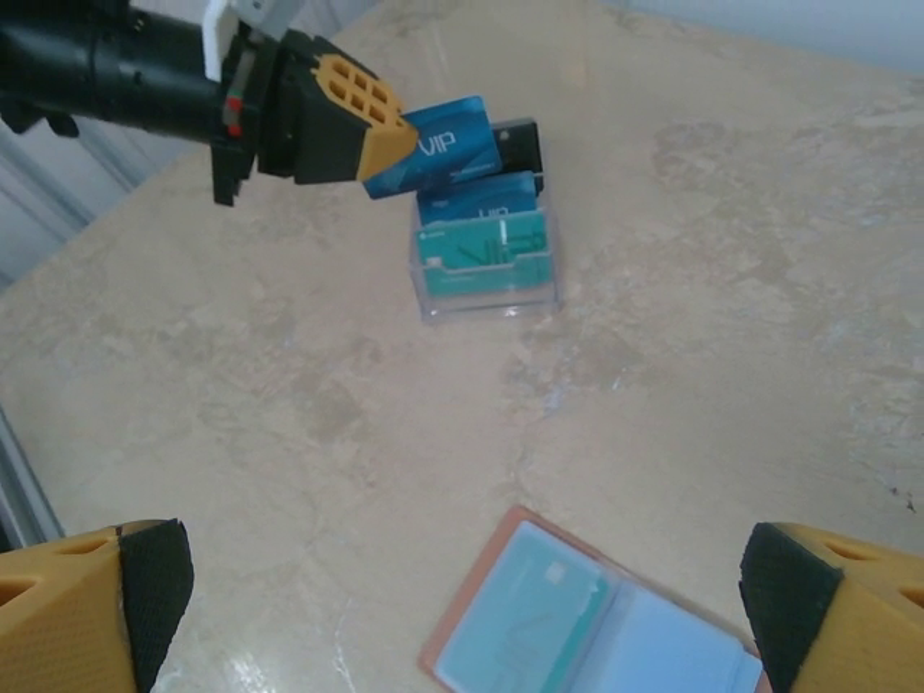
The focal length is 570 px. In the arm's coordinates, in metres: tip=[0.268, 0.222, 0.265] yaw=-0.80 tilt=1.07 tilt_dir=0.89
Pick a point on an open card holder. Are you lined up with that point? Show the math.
Open card holder: at (578, 622)
Going straight down, the gripper lands at: (564, 667)
Gap right in the picture ≈ 0.009 m
Gap up in the picture ≈ 0.021 m
Picture right, in the arm's axes = (cos(yaw), sin(yaw)) = (cos(-0.80), sin(-0.80)) = (0.697, -0.717)
Picture up, in the arm's axes = (-sin(yaw), cos(yaw)) = (0.717, 0.697)
Move = gap right × picture right + gap up × picture up = 0.009 × (0.697, -0.717) + 0.021 × (0.717, 0.697) = (0.021, 0.008) m
New position = tip + move = (0.268, 0.222) + (0.021, 0.008) = (0.289, 0.230) m
Length of the move = √(0.021² + 0.008²) = 0.022 m
Lined up (within 0.02 m)? 0.022 ≥ 0.02, so no
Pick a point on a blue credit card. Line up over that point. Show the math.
Blue credit card: at (452, 137)
Going straight down, the gripper lands at: (564, 667)
Gap right in the picture ≈ -0.031 m
Gap up in the picture ≈ 0.256 m
Picture right, in the arm's axes = (cos(yaw), sin(yaw)) = (cos(-0.80), sin(-0.80)) = (0.697, -0.717)
Picture up, in the arm's axes = (-sin(yaw), cos(yaw)) = (0.717, 0.697)
Move = gap right × picture right + gap up × picture up = -0.031 × (0.697, -0.717) + 0.256 × (0.717, 0.697) = (0.162, 0.201) m
New position = tip + move = (0.268, 0.222) + (0.162, 0.201) = (0.430, 0.423) m
Length of the move = √(0.162² + 0.201²) = 0.258 m
Lined up to begin with (within 0.02 m)? 0.258 ≥ 0.02, so no
